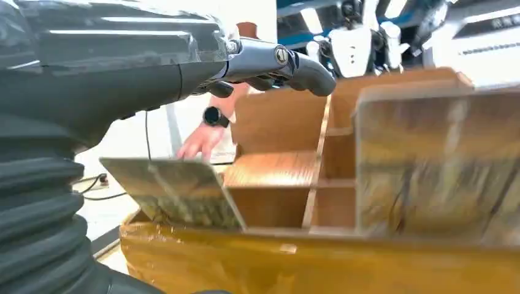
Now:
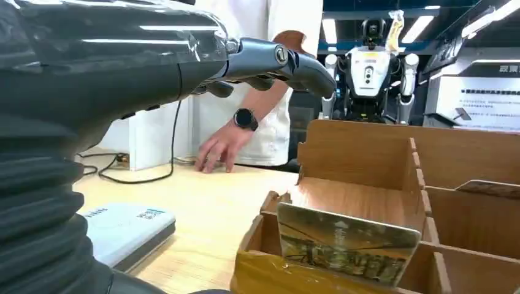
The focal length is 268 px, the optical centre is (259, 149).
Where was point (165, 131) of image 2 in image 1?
[142, 143]
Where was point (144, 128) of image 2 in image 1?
[120, 146]
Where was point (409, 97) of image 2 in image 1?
[398, 69]
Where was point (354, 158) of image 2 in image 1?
[283, 126]
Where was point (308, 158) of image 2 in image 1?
[242, 135]
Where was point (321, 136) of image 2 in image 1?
[248, 111]
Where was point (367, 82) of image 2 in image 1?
[352, 62]
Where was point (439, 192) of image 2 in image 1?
[337, 136]
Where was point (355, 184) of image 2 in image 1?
[290, 152]
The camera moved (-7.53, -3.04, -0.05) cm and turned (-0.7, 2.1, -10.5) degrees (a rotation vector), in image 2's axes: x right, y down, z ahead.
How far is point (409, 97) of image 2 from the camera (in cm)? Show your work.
Match in image 1: (398, 69)
Lens distortion: small
Without the rotation = (398, 69) rotated by (0.7, -2.1, 10.5) degrees = (398, 92)
Shift in x = 398 − 409 = -11 px
Pixels from centre = 398 − 259 = 139 px
Depth = (focal length × move right − pixels from centre × move ahead) / shift = (268 × (-7.53) − 139 × (-0.05)) / (-11) = (-2018.04 − (-6.95)) / (-11) = -2011.09 / (-11) = 182.8 cm
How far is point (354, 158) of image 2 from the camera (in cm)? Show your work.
Match in image 1: (283, 126)
Lens distortion: small
Without the rotation = (283, 126) rotated by (0.7, -2.1, 10.5) degrees = (277, 127)
Shift in x = 277 − 354 = -77 px
Pixels from centre = 277 − 259 = 18 px
Depth = (focal length × move right − pixels from centre × move ahead) / shift = (268 × (-7.53) − 18 × (-0.05)) / (-77) = (-2018.04 − (-0.9)) / (-77) = -2017.14 / (-77) = 26.2 cm
